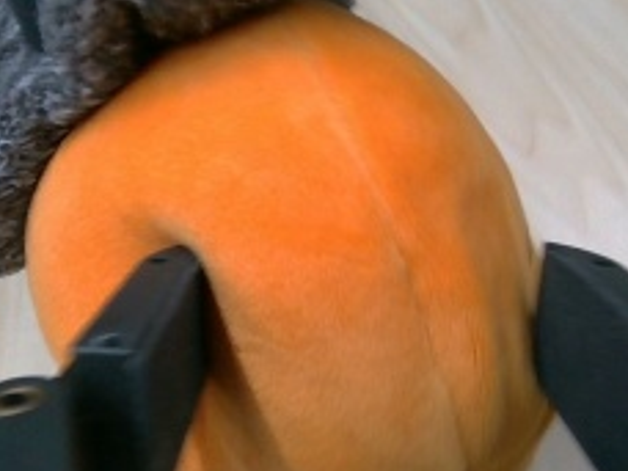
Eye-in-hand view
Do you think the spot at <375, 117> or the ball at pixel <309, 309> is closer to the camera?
the ball at pixel <309, 309>

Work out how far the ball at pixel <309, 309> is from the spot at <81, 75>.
6.6 cm

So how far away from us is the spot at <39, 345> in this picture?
21.6 cm

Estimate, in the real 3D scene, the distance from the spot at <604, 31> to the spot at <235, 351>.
27.0 cm

